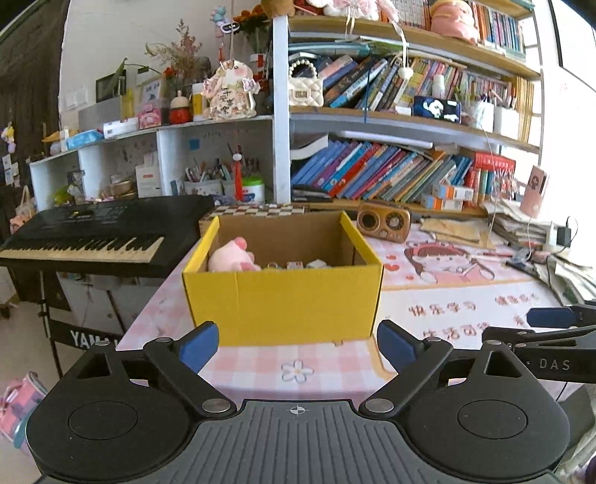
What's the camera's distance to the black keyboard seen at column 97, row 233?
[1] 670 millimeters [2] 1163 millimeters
[1] 670 millimeters
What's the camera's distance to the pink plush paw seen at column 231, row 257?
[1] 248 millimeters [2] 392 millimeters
[2] 392 millimeters
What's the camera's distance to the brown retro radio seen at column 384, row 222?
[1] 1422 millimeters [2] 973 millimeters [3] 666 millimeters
[3] 666 millimeters
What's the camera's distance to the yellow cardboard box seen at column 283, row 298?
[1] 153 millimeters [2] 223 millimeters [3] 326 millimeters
[3] 326 millimeters
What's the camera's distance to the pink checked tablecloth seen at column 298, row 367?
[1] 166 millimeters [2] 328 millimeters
[2] 328 millimeters
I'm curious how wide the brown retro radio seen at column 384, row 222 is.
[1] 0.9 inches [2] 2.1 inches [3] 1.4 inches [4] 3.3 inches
[4] 3.3 inches
